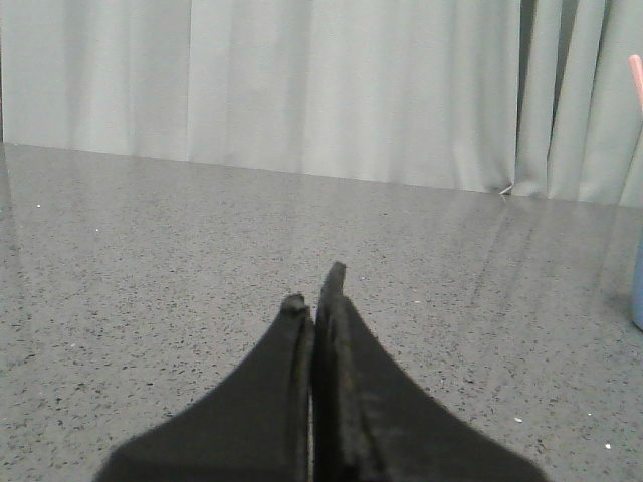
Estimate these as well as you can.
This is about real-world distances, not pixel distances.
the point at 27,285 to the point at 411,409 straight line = 36.0 cm
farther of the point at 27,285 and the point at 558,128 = The point at 558,128
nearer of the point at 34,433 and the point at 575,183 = The point at 34,433
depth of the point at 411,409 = 7.2 cm
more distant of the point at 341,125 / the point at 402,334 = The point at 341,125
